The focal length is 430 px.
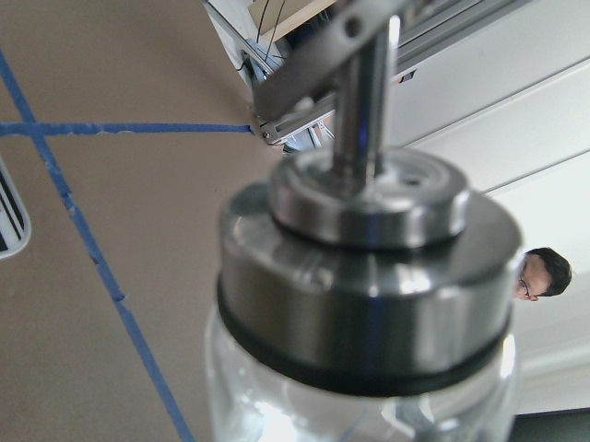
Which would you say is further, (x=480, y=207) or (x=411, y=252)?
(x=480, y=207)

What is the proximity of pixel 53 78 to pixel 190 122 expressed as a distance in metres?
0.17

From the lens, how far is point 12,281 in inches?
9.16

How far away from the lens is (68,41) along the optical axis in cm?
35.2

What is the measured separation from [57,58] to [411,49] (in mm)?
404

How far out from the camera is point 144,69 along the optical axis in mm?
435

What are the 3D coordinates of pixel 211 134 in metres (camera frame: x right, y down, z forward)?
(-0.100, -0.100, 0.505)

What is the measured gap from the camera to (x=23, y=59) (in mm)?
302

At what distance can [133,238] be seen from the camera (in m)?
0.33

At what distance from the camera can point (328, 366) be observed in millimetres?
184

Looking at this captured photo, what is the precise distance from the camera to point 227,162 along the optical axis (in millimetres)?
508

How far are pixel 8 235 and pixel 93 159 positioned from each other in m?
0.12

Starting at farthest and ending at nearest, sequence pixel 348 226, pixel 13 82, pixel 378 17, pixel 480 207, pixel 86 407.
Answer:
pixel 13 82
pixel 480 207
pixel 86 407
pixel 348 226
pixel 378 17

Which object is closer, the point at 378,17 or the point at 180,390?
the point at 378,17

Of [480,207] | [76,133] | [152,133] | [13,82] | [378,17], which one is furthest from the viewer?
[152,133]

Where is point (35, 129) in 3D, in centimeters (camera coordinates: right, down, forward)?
(-17.6, -6.1, 28.7)

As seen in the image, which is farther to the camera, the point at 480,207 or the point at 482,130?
the point at 482,130

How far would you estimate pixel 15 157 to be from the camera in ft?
0.87

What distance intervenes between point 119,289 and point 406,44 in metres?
0.45

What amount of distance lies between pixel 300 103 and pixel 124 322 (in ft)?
0.66

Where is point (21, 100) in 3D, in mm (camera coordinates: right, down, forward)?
(-185, -80, 286)

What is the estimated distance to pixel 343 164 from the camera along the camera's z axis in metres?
0.21

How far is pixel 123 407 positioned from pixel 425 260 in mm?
203
